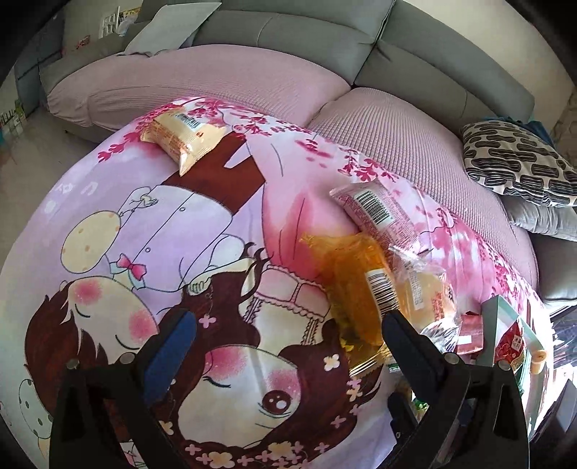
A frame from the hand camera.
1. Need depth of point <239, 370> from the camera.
5 inches
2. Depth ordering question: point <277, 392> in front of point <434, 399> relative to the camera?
Nope
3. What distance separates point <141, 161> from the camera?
7 inches
